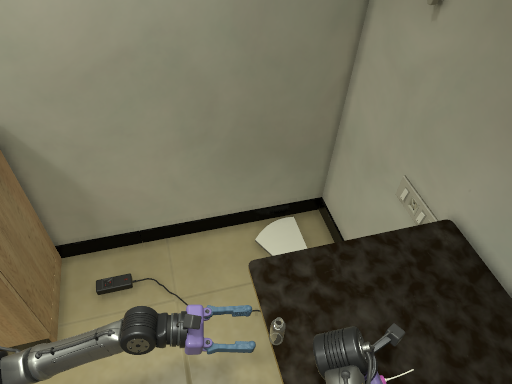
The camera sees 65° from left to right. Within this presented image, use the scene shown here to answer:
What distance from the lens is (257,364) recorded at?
61.78 inches

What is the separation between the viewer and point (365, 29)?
140.1 centimetres

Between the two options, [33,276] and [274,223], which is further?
[274,223]

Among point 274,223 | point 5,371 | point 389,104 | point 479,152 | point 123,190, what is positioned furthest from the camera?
point 274,223

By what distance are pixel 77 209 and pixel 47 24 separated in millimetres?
783

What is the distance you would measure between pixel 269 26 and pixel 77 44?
59.7 centimetres

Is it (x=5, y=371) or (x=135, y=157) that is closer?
(x=5, y=371)

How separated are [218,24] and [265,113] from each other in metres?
0.409

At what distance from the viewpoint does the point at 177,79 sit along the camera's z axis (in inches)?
53.90

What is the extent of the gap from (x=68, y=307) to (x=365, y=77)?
4.945 feet

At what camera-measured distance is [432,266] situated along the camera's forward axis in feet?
3.340

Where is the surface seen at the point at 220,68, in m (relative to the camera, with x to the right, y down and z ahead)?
(-0.122, -0.424, 1.382)

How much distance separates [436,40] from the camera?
3.515ft

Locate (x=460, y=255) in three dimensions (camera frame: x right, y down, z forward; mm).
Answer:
(530, 165, 1044)

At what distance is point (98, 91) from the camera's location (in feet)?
4.344

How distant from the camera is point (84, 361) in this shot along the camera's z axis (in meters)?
0.776

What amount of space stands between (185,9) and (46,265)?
113.7 cm

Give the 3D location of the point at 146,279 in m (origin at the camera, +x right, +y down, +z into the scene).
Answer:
(-0.488, 0.390, 1.796)

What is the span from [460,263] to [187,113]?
1.011 m

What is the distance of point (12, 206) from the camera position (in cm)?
138.6

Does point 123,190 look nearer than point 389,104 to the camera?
No

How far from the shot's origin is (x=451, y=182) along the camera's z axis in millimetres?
1108

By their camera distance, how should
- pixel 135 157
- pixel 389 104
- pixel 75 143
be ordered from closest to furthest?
1. pixel 389 104
2. pixel 75 143
3. pixel 135 157
